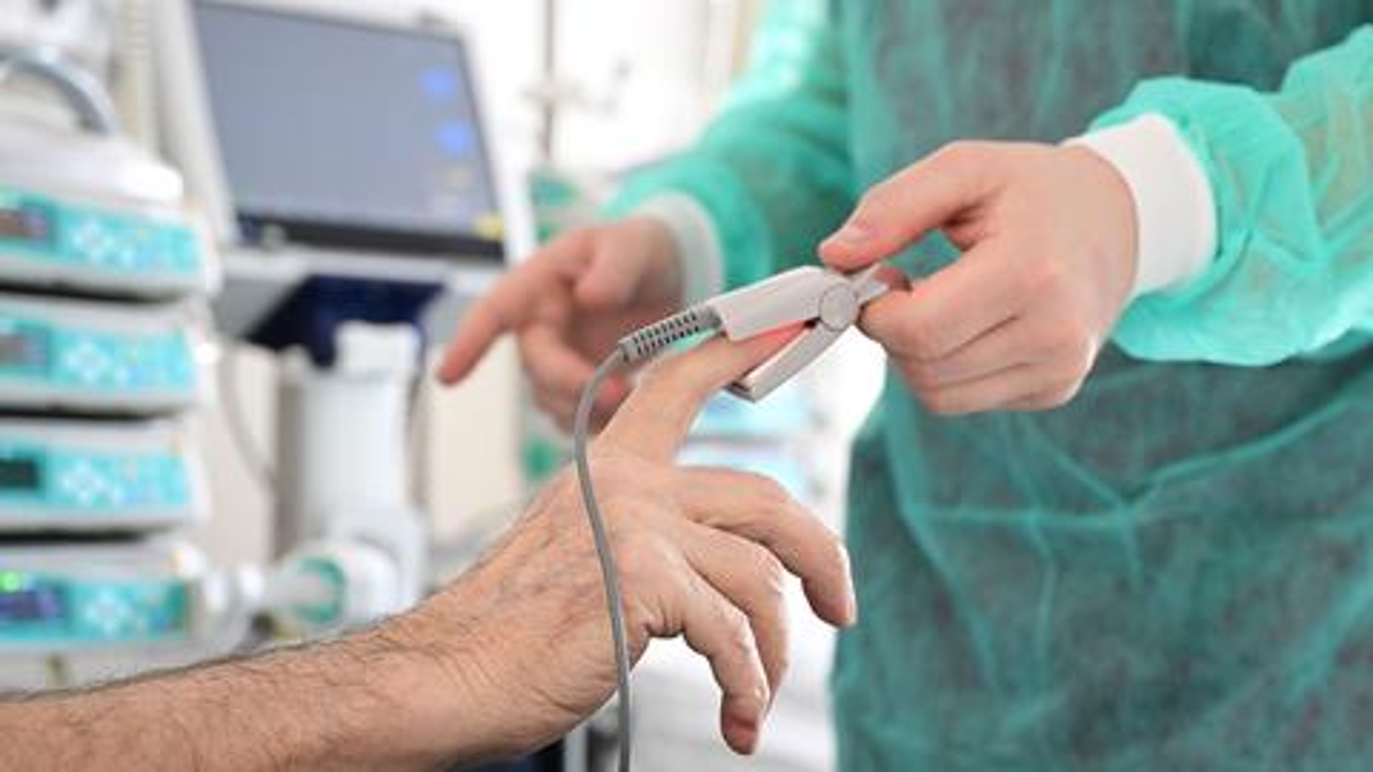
the white sleeve seen at (1162,198) depth - 87.2 centimeters
the white sensor clip longest visible dimension - 6.1 centimeters
